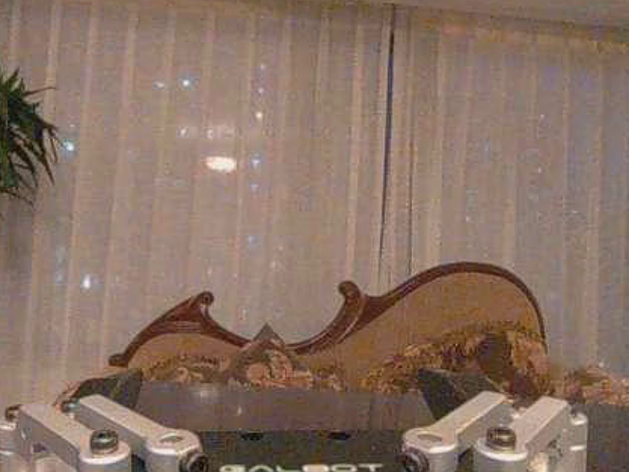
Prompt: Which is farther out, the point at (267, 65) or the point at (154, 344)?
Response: point at (267, 65)

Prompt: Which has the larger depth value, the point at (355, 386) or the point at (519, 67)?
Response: point at (519, 67)

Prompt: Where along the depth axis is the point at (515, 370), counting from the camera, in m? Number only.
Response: 2.18

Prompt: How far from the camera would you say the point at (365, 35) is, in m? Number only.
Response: 3.11

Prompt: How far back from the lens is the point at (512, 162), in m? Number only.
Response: 3.23

